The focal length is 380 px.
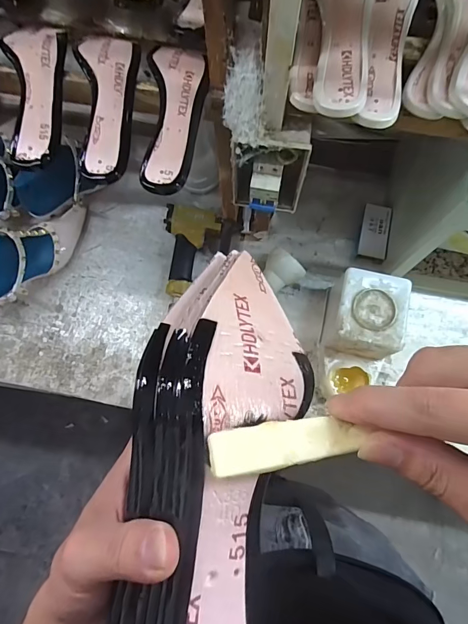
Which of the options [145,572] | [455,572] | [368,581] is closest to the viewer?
[145,572]

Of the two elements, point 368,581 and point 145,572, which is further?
point 368,581

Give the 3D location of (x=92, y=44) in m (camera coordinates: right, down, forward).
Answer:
(-0.165, -0.311, 0.438)

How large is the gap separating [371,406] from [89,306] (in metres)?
0.623

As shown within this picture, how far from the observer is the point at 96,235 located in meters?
0.726

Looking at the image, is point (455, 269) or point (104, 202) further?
point (104, 202)

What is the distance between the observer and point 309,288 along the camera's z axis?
2.255 feet

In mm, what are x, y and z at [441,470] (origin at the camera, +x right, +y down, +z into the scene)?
(88, 67, 159)

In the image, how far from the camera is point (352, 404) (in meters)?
0.172

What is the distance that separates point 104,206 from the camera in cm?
74.1

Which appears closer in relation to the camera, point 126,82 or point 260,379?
point 260,379

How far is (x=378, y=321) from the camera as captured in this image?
0.557 metres

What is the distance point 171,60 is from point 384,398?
17.38 inches

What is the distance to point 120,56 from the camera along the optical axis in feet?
1.406

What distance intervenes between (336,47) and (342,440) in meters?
0.372

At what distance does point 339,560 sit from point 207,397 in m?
0.392

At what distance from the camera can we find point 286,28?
32.1cm

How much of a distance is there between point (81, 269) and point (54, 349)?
156mm

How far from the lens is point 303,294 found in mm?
687

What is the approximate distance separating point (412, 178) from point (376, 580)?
1.888ft

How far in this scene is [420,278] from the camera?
66.1 cm

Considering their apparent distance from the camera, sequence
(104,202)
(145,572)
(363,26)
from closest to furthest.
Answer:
(145,572), (363,26), (104,202)

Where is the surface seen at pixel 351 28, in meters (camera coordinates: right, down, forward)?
(0.115, -0.278, 0.368)
